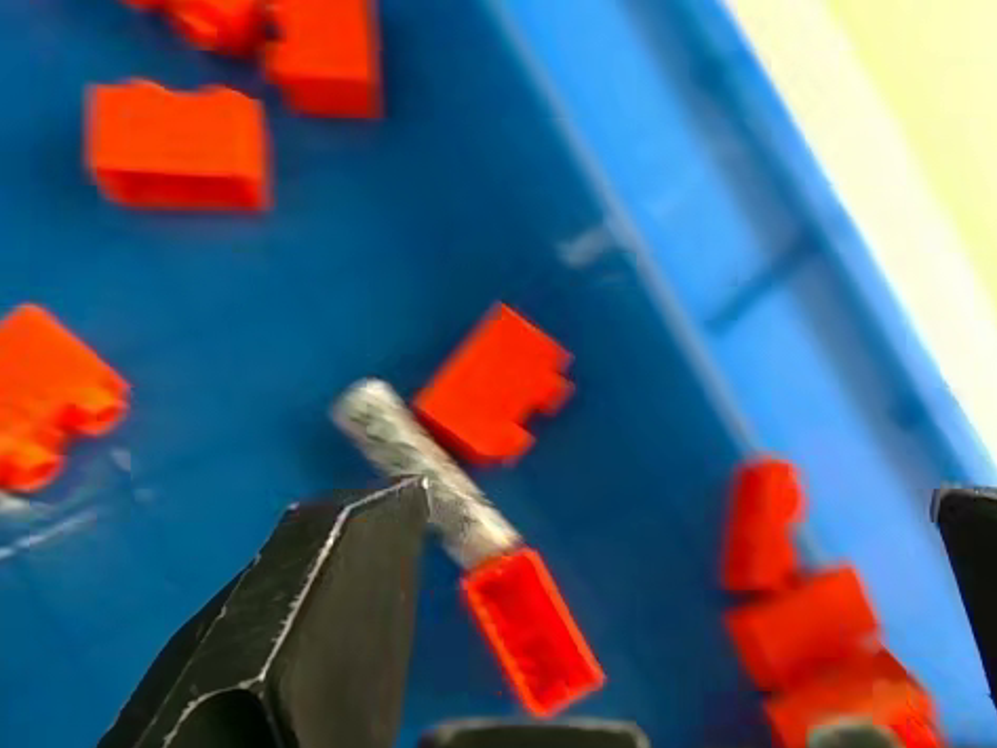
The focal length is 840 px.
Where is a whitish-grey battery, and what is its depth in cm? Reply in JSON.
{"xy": [372, 414], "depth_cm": 17.6}
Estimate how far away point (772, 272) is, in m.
0.220
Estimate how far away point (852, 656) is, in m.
0.195
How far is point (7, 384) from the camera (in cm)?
15.6
